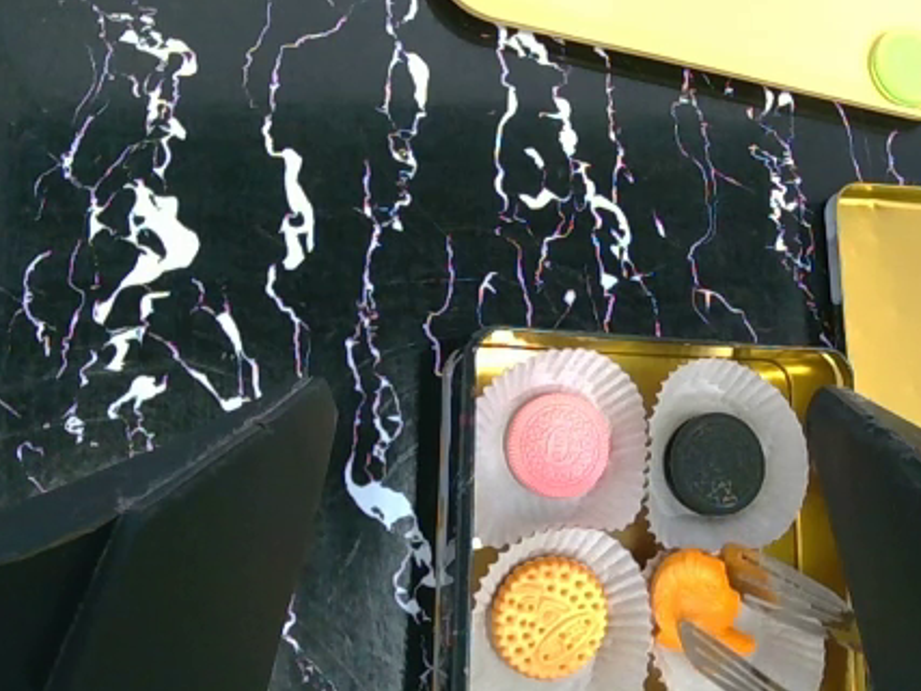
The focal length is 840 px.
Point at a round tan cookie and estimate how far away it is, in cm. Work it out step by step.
Location: (546, 614)
Opposite edges: (518, 670), (581, 564)
Span in the image = √((581 − 518)² + (670 − 564)²) = 123 px
Physical span ≈ 4.8 cm
Depth = focal length × physical span ÷ span in the image = 840 × 4.8 ÷ 123 = 32.8 cm
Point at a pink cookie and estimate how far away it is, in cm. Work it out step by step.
Location: (557, 445)
Opposite edges: (505, 443), (611, 443)
Span in the image = 611 − 505 = 106 px
Physical span ≈ 4.5 cm
Depth = focal length × physical span ÷ span in the image = 840 × 4.5 ÷ 106 = 35.7 cm
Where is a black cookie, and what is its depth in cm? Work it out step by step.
Location: (715, 463)
Opposite edges: (713, 413), (713, 515)
Span in the image = 515 − 413 = 102 px
Physical span ≈ 4.5 cm
Depth = focal length × physical span ÷ span in the image = 840 × 4.5 ÷ 102 = 37.1 cm
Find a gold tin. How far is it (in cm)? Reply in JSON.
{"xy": [643, 346], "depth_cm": 35.8}
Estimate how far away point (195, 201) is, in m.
0.34
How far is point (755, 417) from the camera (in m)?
0.39
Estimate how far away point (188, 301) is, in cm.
33.5
